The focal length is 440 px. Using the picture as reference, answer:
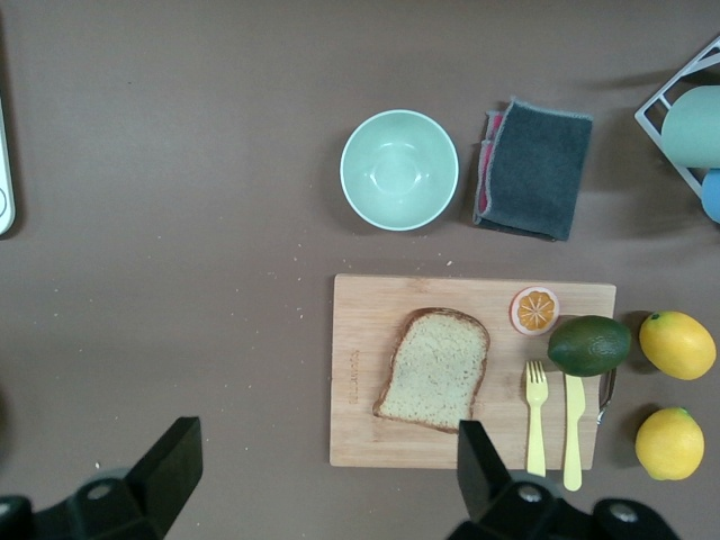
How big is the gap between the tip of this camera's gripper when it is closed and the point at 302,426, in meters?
0.402

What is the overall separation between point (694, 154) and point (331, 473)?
535 mm

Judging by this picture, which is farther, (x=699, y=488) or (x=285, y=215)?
(x=699, y=488)

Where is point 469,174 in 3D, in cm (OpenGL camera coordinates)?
(12.1, 11.0, -49.4)

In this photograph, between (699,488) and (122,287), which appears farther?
(699,488)

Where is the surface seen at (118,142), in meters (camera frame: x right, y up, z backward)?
(-0.272, 0.144, -0.481)

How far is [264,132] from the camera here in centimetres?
48.3

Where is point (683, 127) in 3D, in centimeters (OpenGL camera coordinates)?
(31.2, 14.0, -41.9)

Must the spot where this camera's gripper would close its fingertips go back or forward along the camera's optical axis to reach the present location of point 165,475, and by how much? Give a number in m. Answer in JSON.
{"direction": "back", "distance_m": 0.042}

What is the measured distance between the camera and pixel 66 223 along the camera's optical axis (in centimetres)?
49.3

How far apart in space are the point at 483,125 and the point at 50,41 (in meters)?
0.479

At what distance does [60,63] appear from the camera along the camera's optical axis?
18.39 inches

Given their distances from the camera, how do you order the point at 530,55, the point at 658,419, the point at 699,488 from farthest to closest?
1. the point at 699,488
2. the point at 658,419
3. the point at 530,55

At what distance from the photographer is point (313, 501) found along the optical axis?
0.554 meters

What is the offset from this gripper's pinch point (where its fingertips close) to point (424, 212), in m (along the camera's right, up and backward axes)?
(0.075, 0.122, -0.292)

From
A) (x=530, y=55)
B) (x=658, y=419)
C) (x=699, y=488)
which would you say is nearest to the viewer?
(x=530, y=55)

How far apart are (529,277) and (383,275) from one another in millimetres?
173

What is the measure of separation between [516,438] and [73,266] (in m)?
0.567

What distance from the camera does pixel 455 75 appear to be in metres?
0.478

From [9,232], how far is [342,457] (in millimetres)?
469

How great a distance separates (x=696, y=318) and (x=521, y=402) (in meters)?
0.238

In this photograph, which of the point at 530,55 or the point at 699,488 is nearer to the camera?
the point at 530,55

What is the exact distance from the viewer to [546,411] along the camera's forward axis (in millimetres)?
526

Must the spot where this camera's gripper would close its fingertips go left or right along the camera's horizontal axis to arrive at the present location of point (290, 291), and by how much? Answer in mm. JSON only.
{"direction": "left", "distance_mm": 74}

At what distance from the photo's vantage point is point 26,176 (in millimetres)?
484

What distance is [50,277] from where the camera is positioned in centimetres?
50.3

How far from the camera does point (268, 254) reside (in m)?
0.504
